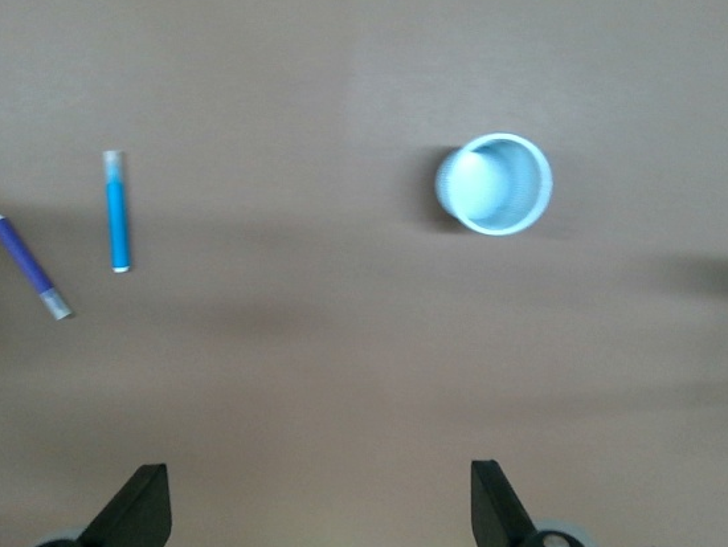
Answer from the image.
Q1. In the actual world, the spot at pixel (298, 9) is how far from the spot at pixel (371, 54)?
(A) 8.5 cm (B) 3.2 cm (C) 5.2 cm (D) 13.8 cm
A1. (A) 8.5 cm

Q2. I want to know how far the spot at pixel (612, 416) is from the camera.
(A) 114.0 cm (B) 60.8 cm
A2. (B) 60.8 cm

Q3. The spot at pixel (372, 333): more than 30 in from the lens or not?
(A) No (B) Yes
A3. (A) No

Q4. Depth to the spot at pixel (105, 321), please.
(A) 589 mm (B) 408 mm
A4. (A) 589 mm

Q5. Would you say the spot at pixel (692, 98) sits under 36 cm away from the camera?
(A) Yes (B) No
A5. (B) No

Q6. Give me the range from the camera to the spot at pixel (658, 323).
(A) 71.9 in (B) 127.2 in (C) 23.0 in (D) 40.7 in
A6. (C) 23.0 in

